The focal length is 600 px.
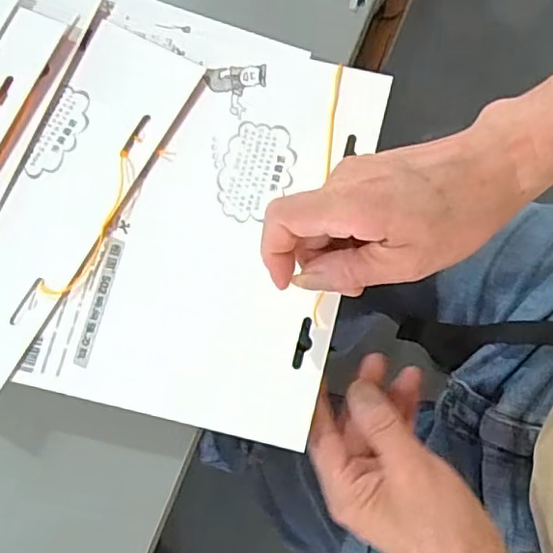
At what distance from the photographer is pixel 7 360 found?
34.7 centimetres

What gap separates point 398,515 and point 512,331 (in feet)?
0.589

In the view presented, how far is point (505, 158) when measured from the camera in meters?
0.287

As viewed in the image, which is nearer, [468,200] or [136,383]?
[468,200]

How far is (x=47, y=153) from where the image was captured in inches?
14.82

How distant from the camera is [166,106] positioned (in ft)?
1.247

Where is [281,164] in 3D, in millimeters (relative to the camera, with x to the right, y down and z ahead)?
(3, -68, 372)

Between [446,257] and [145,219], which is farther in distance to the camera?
[145,219]

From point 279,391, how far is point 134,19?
254 millimetres

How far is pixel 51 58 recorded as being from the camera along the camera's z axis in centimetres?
38.5

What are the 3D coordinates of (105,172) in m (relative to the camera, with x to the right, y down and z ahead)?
(-0.103, -0.063, 0.371)

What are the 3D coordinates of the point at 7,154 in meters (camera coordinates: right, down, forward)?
(-0.161, -0.072, 0.371)

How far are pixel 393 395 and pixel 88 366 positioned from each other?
0.181 m

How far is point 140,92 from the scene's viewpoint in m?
0.380

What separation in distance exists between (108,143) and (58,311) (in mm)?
106

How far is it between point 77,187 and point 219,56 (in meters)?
0.121

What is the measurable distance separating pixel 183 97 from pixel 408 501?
0.272 meters

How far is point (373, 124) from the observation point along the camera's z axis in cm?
37.5

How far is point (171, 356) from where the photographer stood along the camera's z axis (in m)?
0.349

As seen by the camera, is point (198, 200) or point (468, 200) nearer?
point (468, 200)

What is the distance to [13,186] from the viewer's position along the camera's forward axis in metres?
0.371
